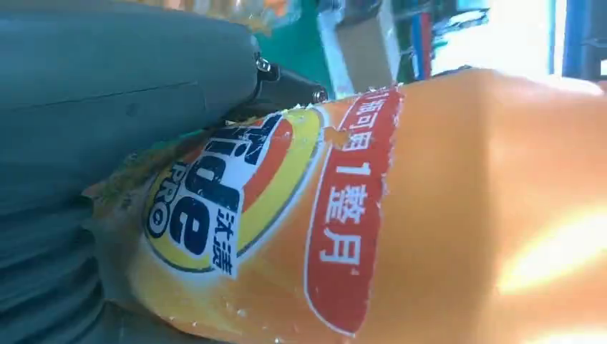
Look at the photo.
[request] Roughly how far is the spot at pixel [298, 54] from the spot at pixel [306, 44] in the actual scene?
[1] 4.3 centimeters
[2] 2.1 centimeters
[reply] 1
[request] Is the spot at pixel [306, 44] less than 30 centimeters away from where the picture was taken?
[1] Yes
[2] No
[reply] 2
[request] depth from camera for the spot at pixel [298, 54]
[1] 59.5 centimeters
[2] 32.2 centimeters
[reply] 1
